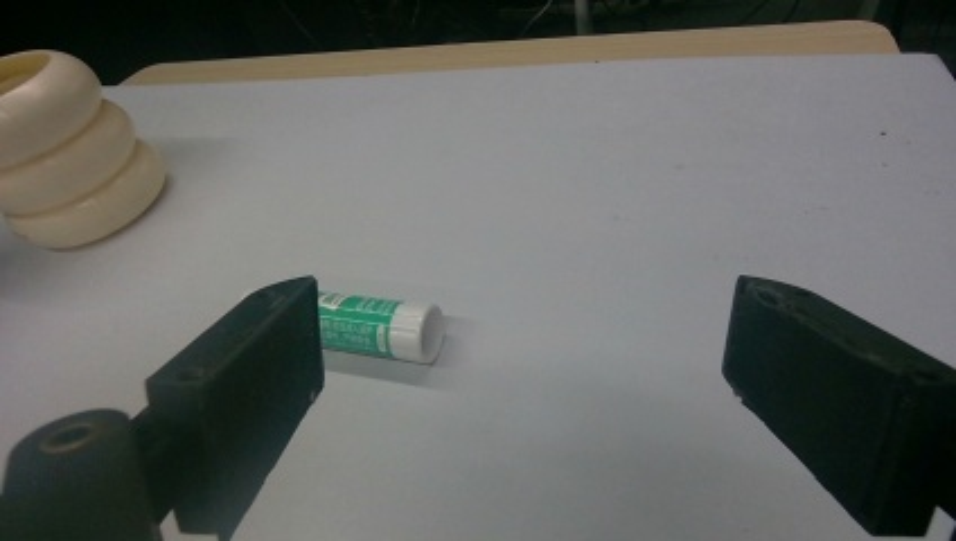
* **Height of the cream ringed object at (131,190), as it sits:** 3 centimeters
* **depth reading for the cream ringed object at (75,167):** 31 centimeters
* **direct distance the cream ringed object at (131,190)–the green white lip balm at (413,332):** 26 centimeters
